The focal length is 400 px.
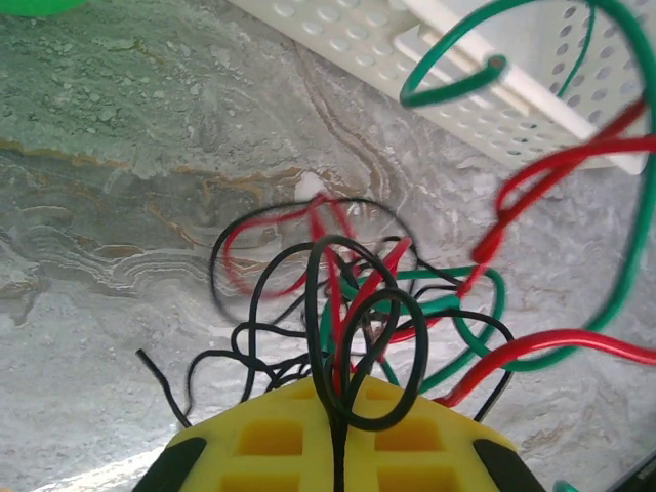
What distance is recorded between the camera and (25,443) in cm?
15.0

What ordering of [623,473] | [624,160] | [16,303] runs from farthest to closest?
[623,473], [624,160], [16,303]

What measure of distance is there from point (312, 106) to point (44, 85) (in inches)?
4.50

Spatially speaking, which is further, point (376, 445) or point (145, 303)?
point (145, 303)

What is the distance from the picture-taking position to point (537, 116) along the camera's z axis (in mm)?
193

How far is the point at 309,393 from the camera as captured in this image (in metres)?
0.081

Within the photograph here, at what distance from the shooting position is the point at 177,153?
17.5 cm

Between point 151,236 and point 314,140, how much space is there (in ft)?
0.304

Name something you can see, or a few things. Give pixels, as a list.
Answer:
- black cable [343,369]

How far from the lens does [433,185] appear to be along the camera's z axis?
25.1 cm

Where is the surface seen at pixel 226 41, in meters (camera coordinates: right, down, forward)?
(-0.050, -0.095, 0.185)

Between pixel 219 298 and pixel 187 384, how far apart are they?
41mm

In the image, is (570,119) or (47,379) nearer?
(47,379)

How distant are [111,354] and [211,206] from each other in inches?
2.93

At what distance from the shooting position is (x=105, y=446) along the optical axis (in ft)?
0.536

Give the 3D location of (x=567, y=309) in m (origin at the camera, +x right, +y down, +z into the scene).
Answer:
(0.193, 0.051, 0.328)

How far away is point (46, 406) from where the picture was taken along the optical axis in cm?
15.3

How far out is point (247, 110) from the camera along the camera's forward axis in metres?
0.191
